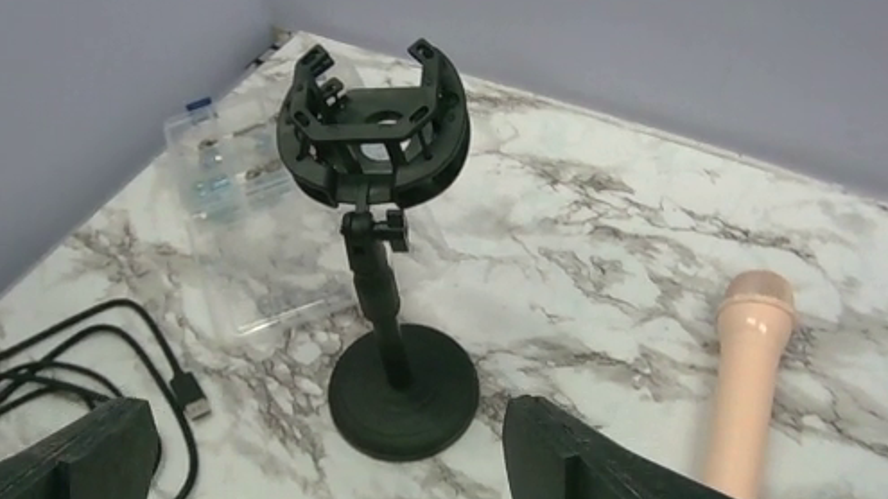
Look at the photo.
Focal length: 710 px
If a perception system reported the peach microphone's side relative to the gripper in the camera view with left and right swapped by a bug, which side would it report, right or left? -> Left
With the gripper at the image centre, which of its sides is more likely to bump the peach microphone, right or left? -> Right
